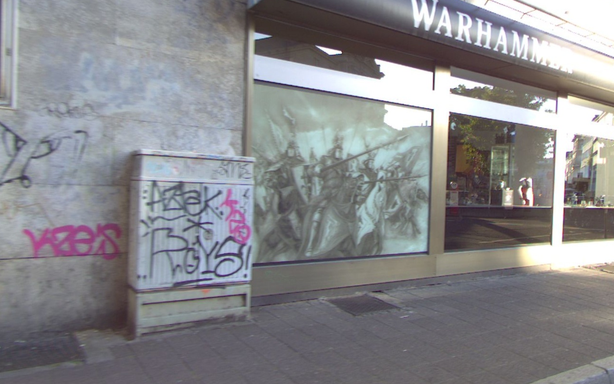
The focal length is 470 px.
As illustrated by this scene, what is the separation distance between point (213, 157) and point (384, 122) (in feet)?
8.32

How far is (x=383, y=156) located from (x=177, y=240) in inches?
118

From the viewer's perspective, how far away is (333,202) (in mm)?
5745

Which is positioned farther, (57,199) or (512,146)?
(512,146)

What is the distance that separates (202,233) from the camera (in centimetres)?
445

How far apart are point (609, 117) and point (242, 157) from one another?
941 cm

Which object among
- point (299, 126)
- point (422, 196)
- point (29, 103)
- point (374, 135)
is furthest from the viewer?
point (422, 196)

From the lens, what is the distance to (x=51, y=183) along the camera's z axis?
4.05 metres

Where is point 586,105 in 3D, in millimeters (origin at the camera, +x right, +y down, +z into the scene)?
(5920, -1757, 9955)

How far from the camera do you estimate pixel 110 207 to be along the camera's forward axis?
4322 millimetres

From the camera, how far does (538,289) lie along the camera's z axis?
21.3 ft

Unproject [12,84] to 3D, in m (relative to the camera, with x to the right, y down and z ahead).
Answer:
(-2.41, -0.84, 3.85)

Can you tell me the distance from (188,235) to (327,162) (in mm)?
2042

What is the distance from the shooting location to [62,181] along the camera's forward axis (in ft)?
13.4

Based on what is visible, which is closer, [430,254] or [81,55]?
[81,55]

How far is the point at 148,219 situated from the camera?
4149 millimetres

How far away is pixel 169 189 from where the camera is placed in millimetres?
4275

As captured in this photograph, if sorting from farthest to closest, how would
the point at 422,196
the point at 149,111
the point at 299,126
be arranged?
the point at 422,196 > the point at 299,126 > the point at 149,111

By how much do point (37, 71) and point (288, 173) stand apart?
8.59ft

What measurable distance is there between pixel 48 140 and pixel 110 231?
3.00 feet

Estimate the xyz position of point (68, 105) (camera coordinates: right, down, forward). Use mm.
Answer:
(-2071, -722, 4095)

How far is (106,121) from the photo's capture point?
14.0 feet

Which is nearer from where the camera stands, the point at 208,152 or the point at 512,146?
the point at 208,152
